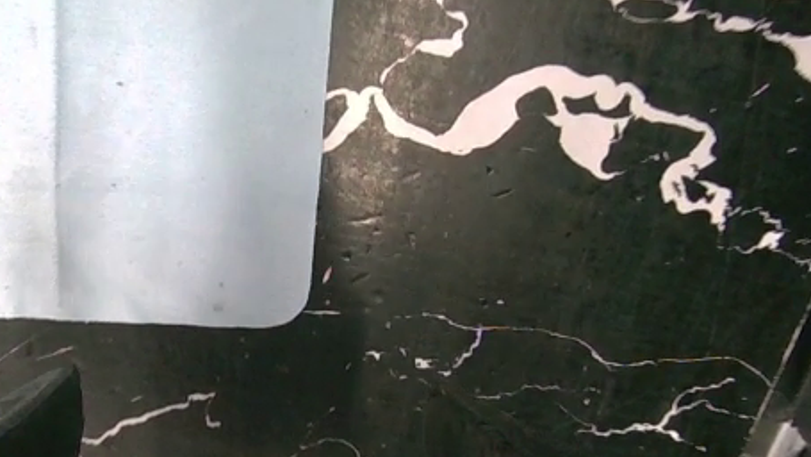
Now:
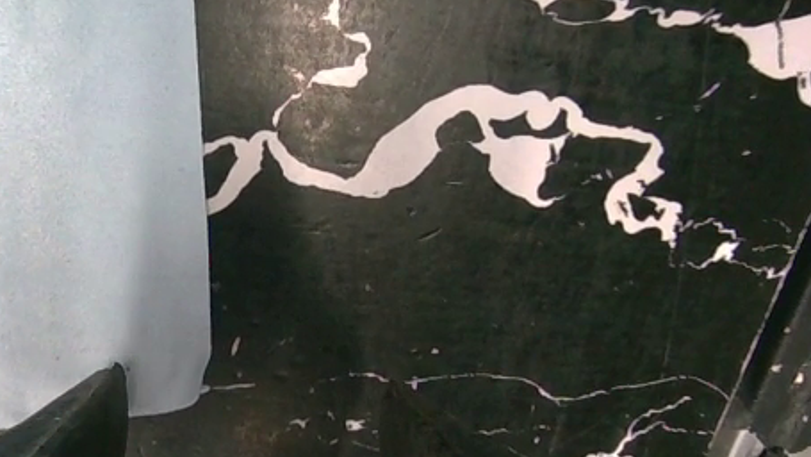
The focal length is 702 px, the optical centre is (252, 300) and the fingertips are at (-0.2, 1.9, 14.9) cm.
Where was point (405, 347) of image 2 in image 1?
[474, 294]
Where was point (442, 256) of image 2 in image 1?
[513, 214]
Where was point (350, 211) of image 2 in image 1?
[437, 164]
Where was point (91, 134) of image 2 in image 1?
[237, 72]
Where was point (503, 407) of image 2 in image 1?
[557, 365]
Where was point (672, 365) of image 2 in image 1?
[717, 344]
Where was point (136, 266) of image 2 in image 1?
[256, 190]
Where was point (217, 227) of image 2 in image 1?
[327, 164]
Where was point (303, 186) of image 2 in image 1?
[400, 138]
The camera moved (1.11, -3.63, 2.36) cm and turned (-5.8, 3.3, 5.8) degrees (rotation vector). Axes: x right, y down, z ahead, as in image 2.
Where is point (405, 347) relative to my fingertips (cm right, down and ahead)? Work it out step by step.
Same point in image 1: (474, 294)
Lens distortion: small
Corrected for the turn = (474, 294) rotated by (5.8, -3.3, -5.8) degrees = (427, 203)
Disparity in y = 203 - 347 = -144 px
Pixels from centre = 203 - 300 = -97 px
Depth = (focal length × move down - pixels from centre × move ahead) / disparity = (702 × (-3.63) - (-97) × 2.36) / (-144) = (-2548.26 - (-228.92)) / (-144) = -2319.34 / (-144) = 16.1 cm
Right of the camera = (x - centre x) × depth / focal length = (405 - 252) × 16.1 / 702 = 3.5 cm
Down from the camera = (y - centre y) × depth / focal length = (347 - 300) × 16.1 / 702 = 1.1 cm
Offset = (right, down, depth) - fingertips = (3.5, 1.1, 16.1) - (-0.2, 1.9, 14.9) = (3.7, -0.8, 1.2) cm
Between the fingers? maybe
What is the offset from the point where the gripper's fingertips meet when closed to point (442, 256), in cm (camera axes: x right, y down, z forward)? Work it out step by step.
Same point in image 1: (513, 214)
Lens distortion: small
Corrected for the turn = (513, 214) rotated by (5.8, -3.3, -5.8) degrees = (459, 119)
Disparity in y = 119 - 256 = -137 px
Pixels from centre = 119 - 300 = -181 px
Depth = (focal length × move down - pixels from centre × move ahead) / disparity = (702 × (-3.63) - (-181) × 2.36) / (-137) = (-2548.26 - (-427.16)) / (-137) = -2121.1 / (-137) = 15.5 cm
Right of the camera = (x - centre x) × depth / focal length = (442 - 252) × 15.5 / 702 = 4.2 cm
Down from the camera = (y - centre y) × depth / focal length = (256 - 300) × 15.5 / 702 = -1.0 cm
Offset = (right, down, depth) - fingertips = (4.2, -1.0, 15.5) - (-0.2, 1.9, 14.9) = (4.4, -2.9, 0.6) cm
Between the fingers? no
